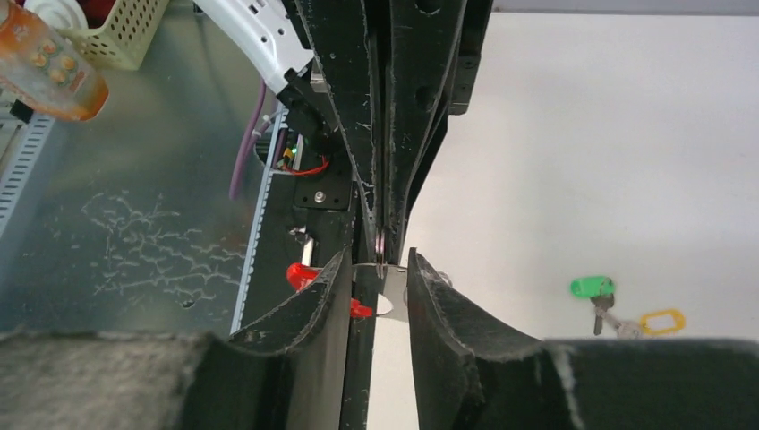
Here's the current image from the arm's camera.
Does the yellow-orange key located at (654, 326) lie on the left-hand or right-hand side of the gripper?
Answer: right
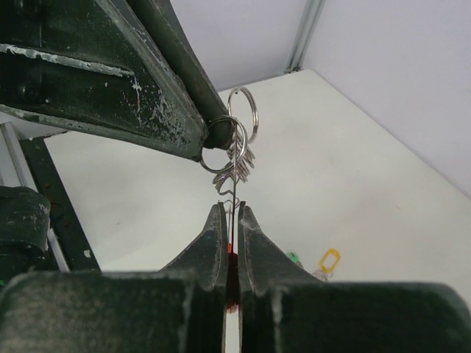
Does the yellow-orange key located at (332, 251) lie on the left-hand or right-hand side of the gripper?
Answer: right
